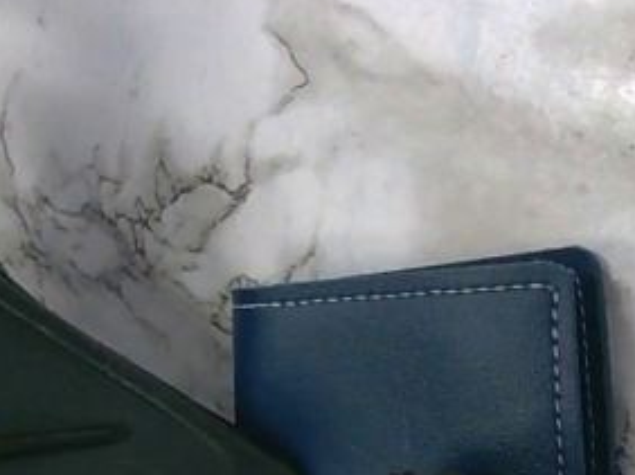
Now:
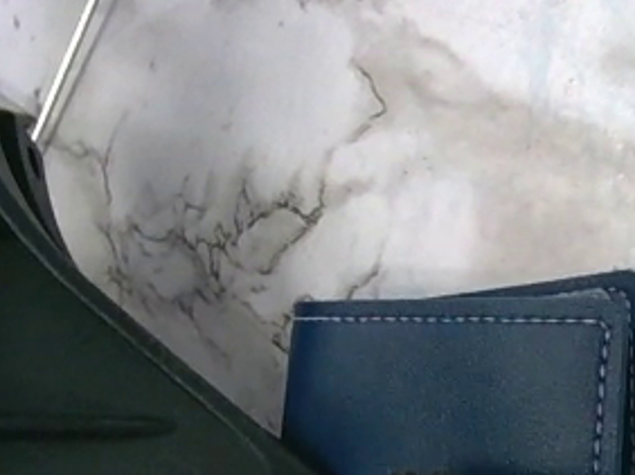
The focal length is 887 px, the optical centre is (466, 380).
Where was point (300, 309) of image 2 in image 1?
[239, 295]
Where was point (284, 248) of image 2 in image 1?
[213, 225]
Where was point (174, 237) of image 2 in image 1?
[90, 211]
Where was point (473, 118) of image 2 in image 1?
[403, 93]
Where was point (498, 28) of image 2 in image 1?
out of view
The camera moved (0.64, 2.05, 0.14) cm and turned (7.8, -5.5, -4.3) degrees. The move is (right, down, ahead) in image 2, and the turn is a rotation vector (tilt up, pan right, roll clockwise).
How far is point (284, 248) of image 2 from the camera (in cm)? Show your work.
Match in image 1: (213, 225)
Lens distortion: small
Corrected for the turn = (213, 225) rotated by (-7.8, 5.5, 4.3) degrees = (313, 335)
Parallax in y = 335 - 248 = 87 px
Pixels from centre = 335 - 380 = -45 px
Depth = (focal length * move down - pixels from centre * move ahead) / parallax = (887 * 2.05 - (-45) * 0.14) / 87 = (1818.35 - (-6.3)) / 87 = 1824.65 / 87 = 21.0 cm
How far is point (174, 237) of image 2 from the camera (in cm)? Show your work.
Match in image 1: (90, 211)
Lens distortion: small
Corrected for the turn = (90, 211) rotated by (-7.8, 5.5, 4.3) degrees = (201, 314)
Parallax in y = 314 - 237 = 77 px
Pixels from centre = 314 - 380 = -66 px
Depth = (focal length * move down - pixels from centre * move ahead) / parallax = (887 * 2.05 - (-66) * 0.14) / 77 = (1818.35 - (-9.24)) / 77 = 1827.59 / 77 = 23.7 cm
